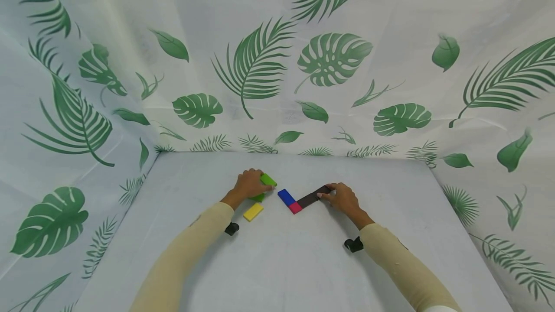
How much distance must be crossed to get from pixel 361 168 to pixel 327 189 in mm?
180

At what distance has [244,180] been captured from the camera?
1.972 ft

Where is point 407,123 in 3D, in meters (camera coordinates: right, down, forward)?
(0.390, -0.101, 0.590)

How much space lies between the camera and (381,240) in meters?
0.455

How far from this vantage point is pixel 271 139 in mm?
737

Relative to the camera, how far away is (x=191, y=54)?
49.4cm

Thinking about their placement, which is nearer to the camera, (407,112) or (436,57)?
(436,57)

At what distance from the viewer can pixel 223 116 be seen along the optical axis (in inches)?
26.25

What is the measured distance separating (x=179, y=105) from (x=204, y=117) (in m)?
0.084

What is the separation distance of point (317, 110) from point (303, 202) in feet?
1.026

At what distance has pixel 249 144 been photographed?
2.490 ft

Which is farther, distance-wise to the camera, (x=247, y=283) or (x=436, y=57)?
(x=247, y=283)

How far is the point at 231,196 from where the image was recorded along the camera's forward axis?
55.3 cm

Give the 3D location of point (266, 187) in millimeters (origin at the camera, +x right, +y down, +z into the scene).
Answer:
(-7, 103, 628)

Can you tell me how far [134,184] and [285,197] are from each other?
471mm

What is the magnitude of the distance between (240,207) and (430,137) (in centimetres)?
65.2

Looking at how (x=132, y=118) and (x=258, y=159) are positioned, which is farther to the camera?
(x=258, y=159)

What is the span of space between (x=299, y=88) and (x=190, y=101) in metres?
0.306

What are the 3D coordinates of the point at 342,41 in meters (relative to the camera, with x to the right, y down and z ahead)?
(0.149, -0.259, 0.426)

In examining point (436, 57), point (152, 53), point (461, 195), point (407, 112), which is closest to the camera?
point (436, 57)

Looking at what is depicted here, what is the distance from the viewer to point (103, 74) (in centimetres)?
43.6

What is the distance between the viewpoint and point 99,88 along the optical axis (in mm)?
472

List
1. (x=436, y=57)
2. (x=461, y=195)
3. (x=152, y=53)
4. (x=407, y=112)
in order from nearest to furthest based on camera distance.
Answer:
(x=436, y=57) < (x=152, y=53) < (x=407, y=112) < (x=461, y=195)
